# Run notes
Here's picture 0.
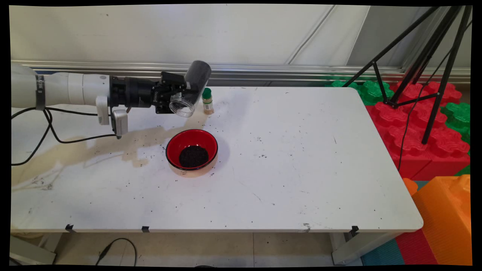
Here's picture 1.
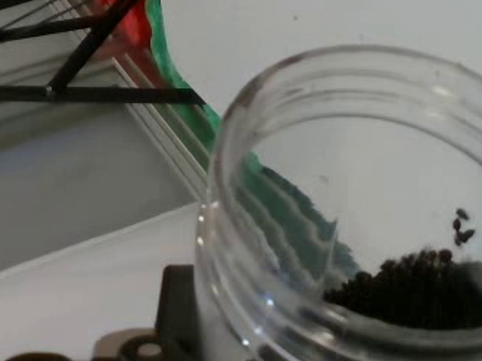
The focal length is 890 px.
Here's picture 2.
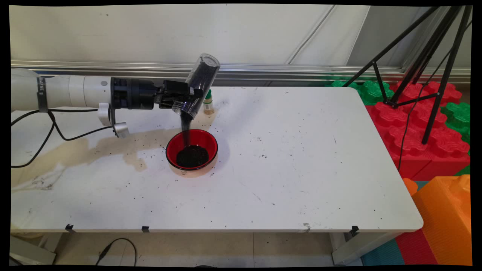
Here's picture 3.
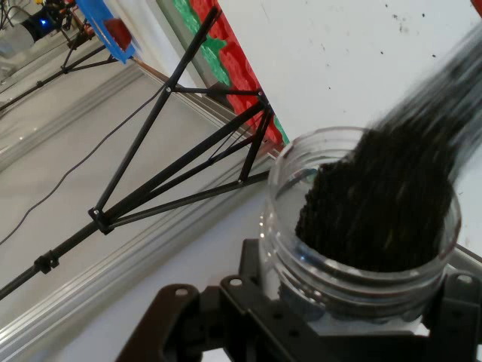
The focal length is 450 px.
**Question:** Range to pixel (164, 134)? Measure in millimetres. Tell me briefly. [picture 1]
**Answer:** Roughly 1020 millimeters from the viewpoint.

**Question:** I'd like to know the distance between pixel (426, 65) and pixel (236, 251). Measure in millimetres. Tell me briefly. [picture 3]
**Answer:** I get 720 millimeters.

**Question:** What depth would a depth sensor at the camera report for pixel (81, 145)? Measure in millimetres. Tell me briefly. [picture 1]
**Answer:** About 1111 millimeters.

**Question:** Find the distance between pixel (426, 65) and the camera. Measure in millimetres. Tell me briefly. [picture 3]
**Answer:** 390 millimeters, roughly.

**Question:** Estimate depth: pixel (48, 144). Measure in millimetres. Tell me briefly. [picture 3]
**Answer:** Roughly 2325 millimeters from the viewpoint.

